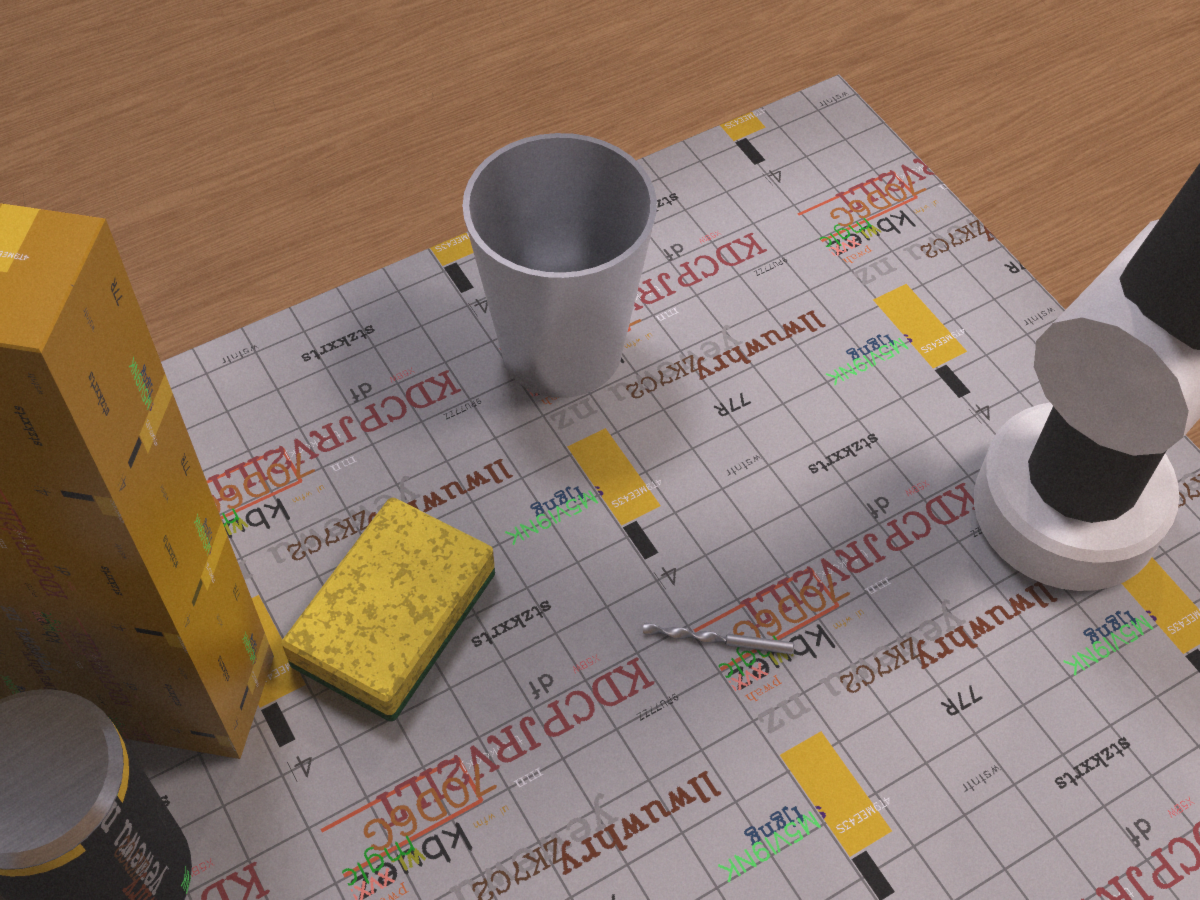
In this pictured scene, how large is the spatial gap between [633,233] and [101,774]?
13.88 inches

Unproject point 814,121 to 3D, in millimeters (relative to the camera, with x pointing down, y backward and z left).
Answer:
(-191, -879, -125)

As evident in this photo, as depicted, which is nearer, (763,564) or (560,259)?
(763,564)

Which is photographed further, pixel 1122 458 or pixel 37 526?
pixel 1122 458

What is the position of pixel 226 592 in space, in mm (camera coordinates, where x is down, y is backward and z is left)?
(57, -605, 149)

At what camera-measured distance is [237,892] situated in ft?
2.06

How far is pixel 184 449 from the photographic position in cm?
53.4

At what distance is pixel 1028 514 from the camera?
27.25 inches

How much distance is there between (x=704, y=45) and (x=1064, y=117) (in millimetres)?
444

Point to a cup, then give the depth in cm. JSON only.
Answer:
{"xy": [562, 230], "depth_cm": 76.0}

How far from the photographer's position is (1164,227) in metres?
0.56

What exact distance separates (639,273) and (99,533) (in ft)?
0.98

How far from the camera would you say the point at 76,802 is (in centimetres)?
52.2

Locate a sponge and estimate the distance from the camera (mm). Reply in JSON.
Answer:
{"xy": [390, 608], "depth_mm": 674}

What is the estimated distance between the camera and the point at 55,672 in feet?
2.01

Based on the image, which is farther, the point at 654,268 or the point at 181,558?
the point at 654,268

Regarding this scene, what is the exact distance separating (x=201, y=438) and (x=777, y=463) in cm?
28.6

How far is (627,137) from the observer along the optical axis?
5.861ft

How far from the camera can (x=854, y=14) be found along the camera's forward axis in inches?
75.20
